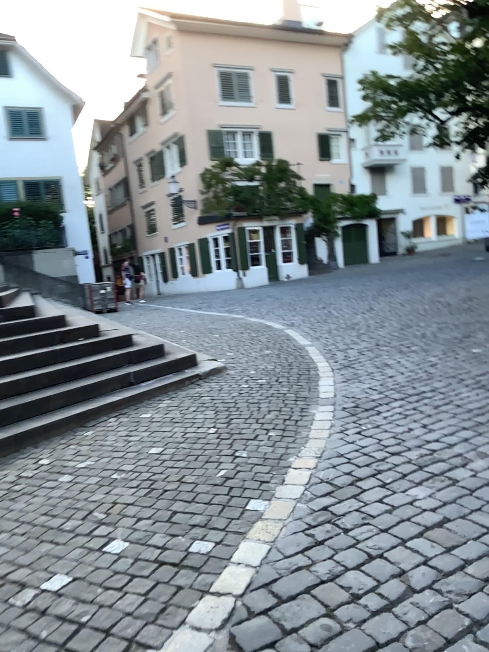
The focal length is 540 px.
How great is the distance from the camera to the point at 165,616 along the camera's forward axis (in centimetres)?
207

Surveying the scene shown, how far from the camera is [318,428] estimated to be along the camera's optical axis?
4.06m

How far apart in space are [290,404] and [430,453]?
1.57 m

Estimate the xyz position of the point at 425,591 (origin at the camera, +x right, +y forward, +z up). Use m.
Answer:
(0.69, 2.04, -1.03)

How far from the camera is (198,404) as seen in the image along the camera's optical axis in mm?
4898

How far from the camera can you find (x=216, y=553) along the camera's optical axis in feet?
8.19

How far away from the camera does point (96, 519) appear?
290cm

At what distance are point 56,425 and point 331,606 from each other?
3.20m

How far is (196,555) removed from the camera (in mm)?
2484

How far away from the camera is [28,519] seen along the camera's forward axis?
9.77ft

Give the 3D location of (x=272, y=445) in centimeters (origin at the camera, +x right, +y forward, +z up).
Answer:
(20, 379, -89)

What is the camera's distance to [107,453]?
388 centimetres

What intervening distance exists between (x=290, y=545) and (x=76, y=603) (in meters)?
0.95

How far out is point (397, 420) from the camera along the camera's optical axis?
3982 millimetres

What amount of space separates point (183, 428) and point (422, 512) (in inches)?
85.5

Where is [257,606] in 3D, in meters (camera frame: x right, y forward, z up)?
(0.05, 2.09, -1.11)

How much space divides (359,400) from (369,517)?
2.04 metres
